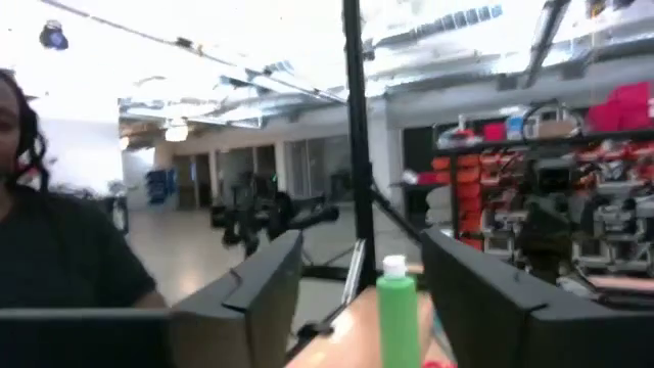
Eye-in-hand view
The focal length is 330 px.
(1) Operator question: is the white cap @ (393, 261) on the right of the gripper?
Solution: yes
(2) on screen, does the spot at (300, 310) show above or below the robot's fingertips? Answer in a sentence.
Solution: The spot at (300, 310) appears below the robot's fingertips in the picture.
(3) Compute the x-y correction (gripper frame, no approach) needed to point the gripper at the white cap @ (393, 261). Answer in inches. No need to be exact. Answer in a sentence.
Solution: The in-plane displacement from the gripper axis to the white cap @ (393, 261) amounts to 3 inches to the right and 7 inches down.
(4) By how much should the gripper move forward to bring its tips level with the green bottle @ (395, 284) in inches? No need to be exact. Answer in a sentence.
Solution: Looking down the gripper's axis, the fingertips are behind the green bottle by 10 inches.
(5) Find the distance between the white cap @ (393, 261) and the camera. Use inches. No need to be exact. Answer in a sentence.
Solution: The distance from the camera to the white cap @ (393, 261) comes out to 17 inches.
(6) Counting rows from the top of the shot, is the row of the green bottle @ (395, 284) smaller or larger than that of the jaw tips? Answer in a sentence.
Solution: The row number is larger for the green bottle @ (395, 284).
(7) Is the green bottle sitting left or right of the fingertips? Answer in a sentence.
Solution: For alignment with the green bottle, the direction of travel is right.
